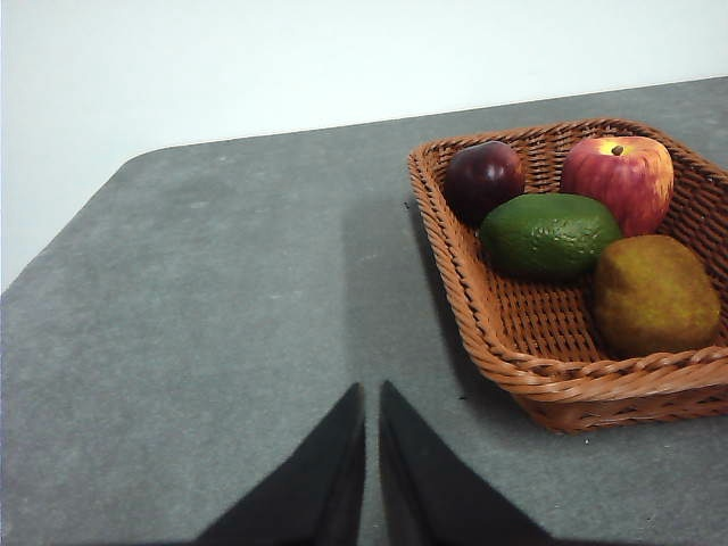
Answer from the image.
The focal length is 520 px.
The camera sees the wicker basket at 535,364 at a depth of 0.216 meters.
Looking through the camera, the green fruit at 548,236 is about 0.310 meters away.
Of the spot at pixel 139,278 and the yellow-brown fruit at 654,294, the more distant from the viewpoint is the spot at pixel 139,278.
Relative to the camera, the red-and-yellow apple at 617,178 sits at a depth of 0.327 meters.
Between the spot at pixel 303,52 and the dark red fruit at 484,175, the greater distance from the camera belongs to the spot at pixel 303,52.
Looking through the camera, the spot at pixel 416,447 is about 0.090 meters away.
